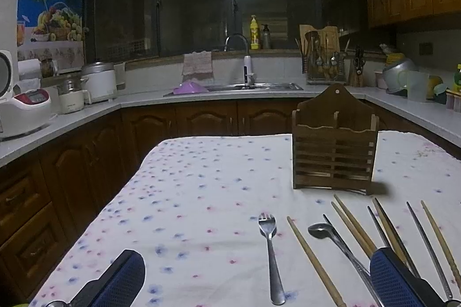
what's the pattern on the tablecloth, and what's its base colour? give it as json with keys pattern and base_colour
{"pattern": "small scattered pink and blue marks", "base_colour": "white"}
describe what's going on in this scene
it's a kitchen with wooden cabinets and a light counter running around the back. in front is a cloth-covered table with a fork, a spoon, chopsticks and other thin utensils laid out near a slatted wooden holder. dark gripper fingers poke in at the bottom edge.
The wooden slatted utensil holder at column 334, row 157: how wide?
Best guess: 0.144 metres.
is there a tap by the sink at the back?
yes, there is
